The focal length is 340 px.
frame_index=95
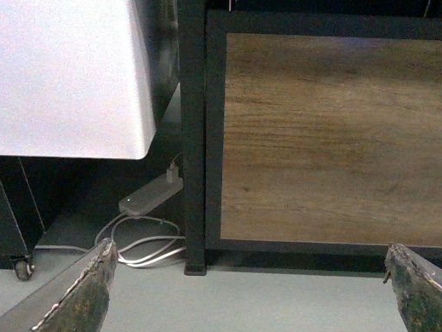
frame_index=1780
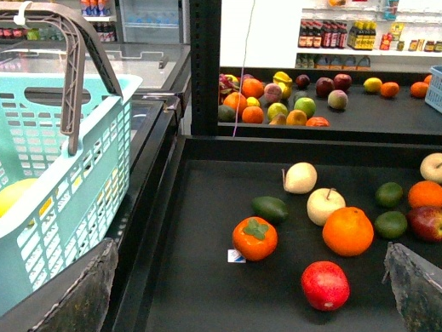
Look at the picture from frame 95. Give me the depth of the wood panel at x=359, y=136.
54.6cm
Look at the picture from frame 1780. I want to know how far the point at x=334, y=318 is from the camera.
54.9cm
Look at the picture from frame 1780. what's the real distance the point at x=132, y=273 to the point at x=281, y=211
35.3cm
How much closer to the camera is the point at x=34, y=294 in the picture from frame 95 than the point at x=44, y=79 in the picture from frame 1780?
44.8cm
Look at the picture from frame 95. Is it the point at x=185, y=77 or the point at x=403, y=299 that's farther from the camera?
the point at x=185, y=77
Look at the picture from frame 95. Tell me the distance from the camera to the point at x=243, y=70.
50.6cm
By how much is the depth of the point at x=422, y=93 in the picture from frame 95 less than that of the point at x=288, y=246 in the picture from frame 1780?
18.9cm
